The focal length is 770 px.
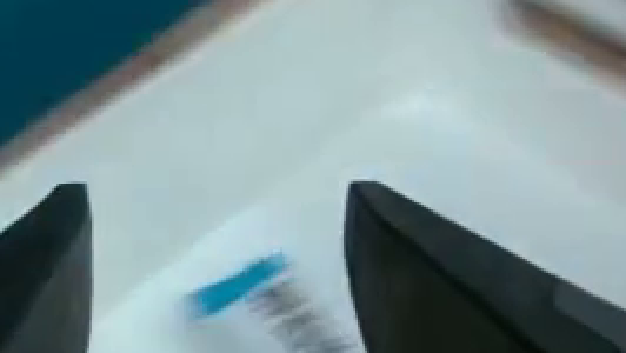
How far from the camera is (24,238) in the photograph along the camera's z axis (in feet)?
0.266

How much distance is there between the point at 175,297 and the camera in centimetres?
26.7

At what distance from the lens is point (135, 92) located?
0.219 meters

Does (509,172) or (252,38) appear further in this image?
(509,172)

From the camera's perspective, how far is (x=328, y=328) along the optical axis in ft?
0.812

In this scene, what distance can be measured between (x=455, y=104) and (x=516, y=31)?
0.145 ft

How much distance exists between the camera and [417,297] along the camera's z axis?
0.091 meters

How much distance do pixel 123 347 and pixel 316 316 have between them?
6.6 cm

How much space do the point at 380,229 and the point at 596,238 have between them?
19.2 cm

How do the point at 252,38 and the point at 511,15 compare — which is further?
the point at 511,15

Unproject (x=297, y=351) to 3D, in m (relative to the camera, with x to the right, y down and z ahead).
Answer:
(-0.006, 0.053, 0.243)

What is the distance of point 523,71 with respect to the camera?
0.918 feet

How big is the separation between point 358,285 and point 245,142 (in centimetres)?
16.0

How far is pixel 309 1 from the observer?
0.801 feet

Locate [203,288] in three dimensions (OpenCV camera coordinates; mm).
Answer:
(-37, 37, 258)

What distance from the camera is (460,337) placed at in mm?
83

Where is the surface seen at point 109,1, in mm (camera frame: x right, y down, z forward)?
(-84, -73, 306)

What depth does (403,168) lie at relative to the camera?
0.969ft

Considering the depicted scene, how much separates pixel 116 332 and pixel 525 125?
6.36 inches
